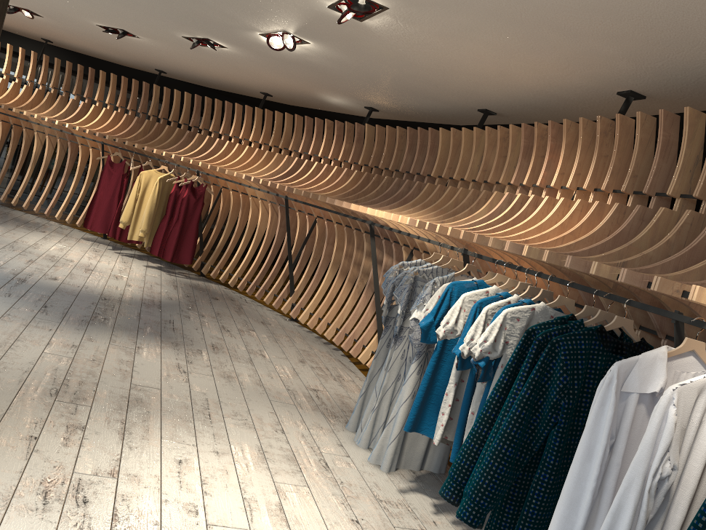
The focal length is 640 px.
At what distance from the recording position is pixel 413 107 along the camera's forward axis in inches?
279

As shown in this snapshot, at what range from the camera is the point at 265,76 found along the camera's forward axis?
785 cm

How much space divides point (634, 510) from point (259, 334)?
4.96 metres

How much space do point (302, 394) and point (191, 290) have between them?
11.1 feet

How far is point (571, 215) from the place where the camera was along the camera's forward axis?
164 inches

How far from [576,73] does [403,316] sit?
1987mm

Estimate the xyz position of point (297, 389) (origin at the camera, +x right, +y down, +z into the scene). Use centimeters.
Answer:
(-44, 99, 512)

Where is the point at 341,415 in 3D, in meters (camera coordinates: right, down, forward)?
(-0.09, 1.12, 4.82)

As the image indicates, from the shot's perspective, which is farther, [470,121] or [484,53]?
[470,121]

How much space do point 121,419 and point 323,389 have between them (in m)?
2.06

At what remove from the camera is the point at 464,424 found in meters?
3.42

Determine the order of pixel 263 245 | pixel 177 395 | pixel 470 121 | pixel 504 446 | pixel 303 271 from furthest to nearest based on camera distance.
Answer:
pixel 303 271
pixel 263 245
pixel 470 121
pixel 177 395
pixel 504 446

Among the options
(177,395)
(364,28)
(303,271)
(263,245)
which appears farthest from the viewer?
(303,271)

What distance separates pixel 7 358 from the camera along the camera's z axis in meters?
3.98

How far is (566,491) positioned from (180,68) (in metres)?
8.52

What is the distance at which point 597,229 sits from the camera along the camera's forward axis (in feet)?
12.5

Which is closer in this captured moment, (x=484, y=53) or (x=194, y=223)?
(x=484, y=53)

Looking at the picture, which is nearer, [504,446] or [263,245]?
[504,446]

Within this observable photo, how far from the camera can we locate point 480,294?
3.50 meters

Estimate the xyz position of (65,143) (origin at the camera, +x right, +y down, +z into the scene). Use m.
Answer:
(-4.64, -1.96, 10.32)

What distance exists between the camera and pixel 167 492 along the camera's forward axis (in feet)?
9.69

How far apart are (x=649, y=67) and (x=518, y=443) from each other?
2.45 meters

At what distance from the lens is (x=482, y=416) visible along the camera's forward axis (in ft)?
9.31
